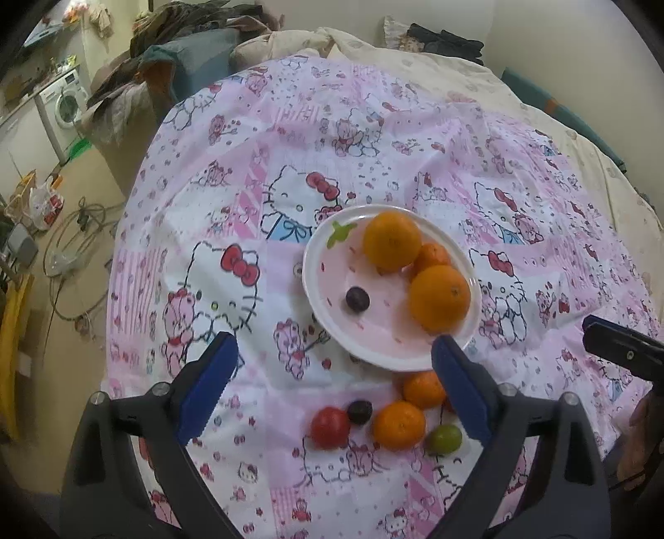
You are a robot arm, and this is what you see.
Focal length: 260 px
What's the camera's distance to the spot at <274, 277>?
0.242 meters
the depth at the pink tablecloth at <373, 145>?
0.403 meters
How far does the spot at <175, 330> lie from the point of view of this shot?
0.192 meters
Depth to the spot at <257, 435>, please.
0.164 meters
